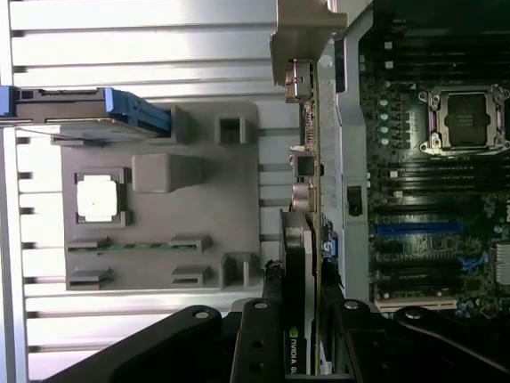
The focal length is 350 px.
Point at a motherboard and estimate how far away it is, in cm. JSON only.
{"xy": [467, 113], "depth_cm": 37.9}
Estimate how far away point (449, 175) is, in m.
0.38
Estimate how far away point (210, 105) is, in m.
0.40
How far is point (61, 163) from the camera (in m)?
0.39
